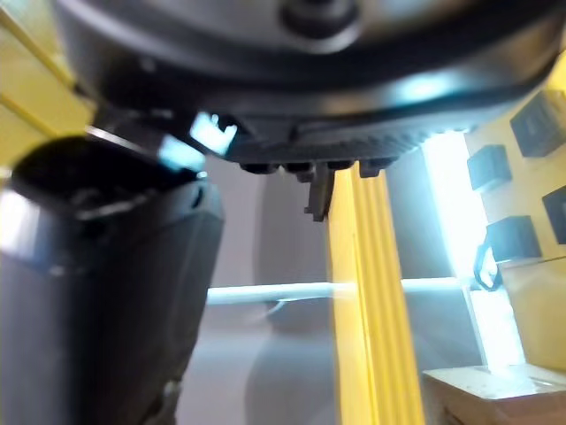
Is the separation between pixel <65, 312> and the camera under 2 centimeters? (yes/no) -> No
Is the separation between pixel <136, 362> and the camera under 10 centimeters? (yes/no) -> Yes
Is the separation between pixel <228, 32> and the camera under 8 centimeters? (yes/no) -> Yes
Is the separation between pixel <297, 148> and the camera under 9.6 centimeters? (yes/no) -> Yes
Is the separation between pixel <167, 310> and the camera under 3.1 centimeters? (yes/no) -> No
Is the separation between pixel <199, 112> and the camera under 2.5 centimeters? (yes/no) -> No
